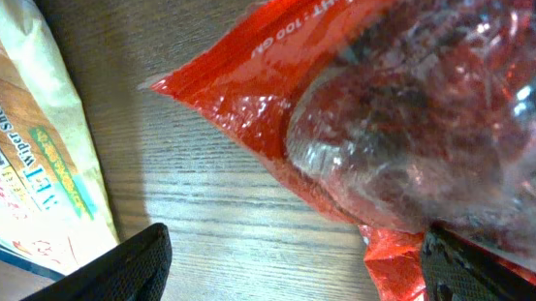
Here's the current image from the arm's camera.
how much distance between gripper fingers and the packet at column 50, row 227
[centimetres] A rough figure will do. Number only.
13

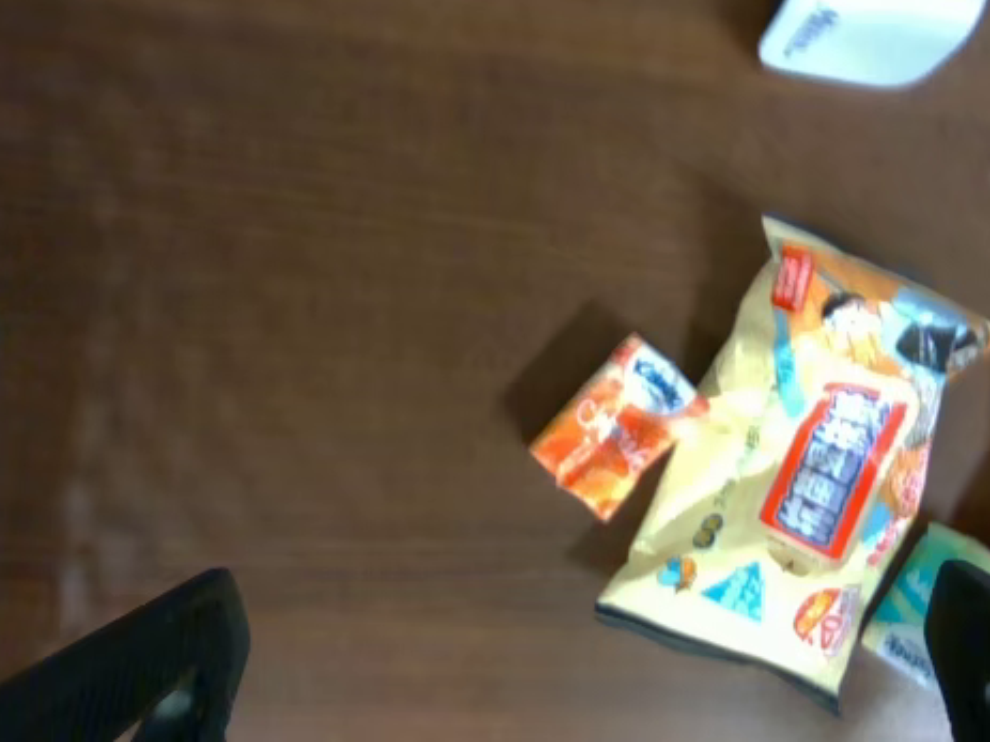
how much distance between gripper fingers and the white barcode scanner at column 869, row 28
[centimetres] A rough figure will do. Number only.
31

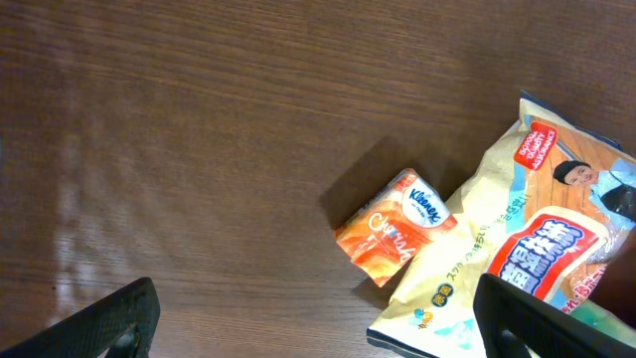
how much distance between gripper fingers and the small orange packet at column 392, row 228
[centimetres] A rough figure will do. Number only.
14

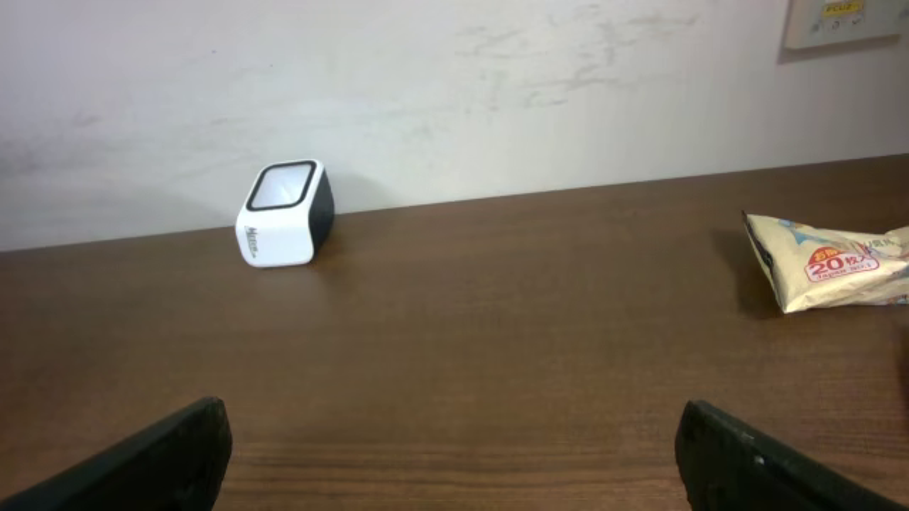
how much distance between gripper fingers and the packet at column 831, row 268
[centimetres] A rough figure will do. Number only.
36

